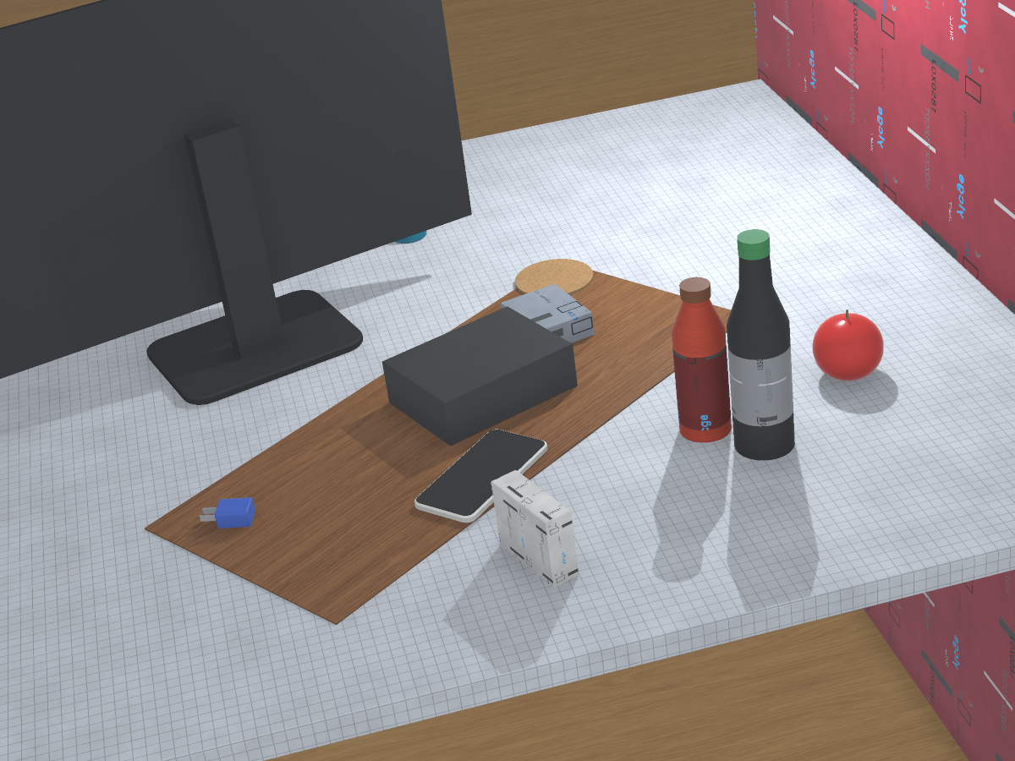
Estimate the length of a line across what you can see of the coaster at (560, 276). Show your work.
True size ≈ 9.2 cm
Endpoints: (517, 275), (592, 277)
Apparent size = √((592 − 517)² + (277 − 275)²) = 75 px
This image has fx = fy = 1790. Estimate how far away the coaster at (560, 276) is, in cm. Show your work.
Depth = focal length × true size / apparent size = 1790 × 9.2 / 75 = 219.6 cm
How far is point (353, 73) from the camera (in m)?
2.000
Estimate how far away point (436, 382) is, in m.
1.859
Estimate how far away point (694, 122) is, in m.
2.498
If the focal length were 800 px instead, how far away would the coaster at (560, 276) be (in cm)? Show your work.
Depth = focal length × true size / apparent size = 800 × 9.2 / 75 = 98.1 cm
